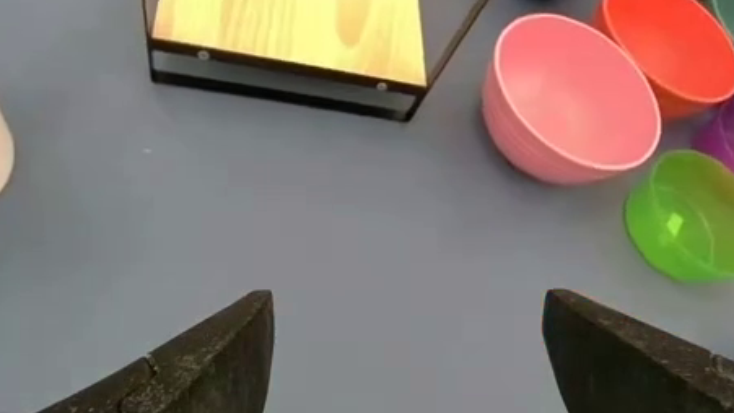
what is distance between the point at (103, 121) and the point at (207, 36)
Give it in centimeters. Roughly is fine. Just the number.
9

At what distance from the camera does the point at (477, 259) appear (centimeters)? Roughly is fine. Just the number.
39

Of the point at (528, 18) and the point at (484, 389), which one is farther from the camera?
point at (528, 18)

does the point at (103, 121) exceed 80 centimetres in distance from the camera
no

Say which is nearer to the lens: the point at (207, 36) or the point at (544, 200).
point at (207, 36)

please estimate depth for the point at (412, 402)
Give it in centimeters. Roughly is fine. Just the number.
33

What is the distance between the point at (484, 389) and the point at (477, 259), measured point to point (centimeters)? Roughly is fine. Just the number.
9

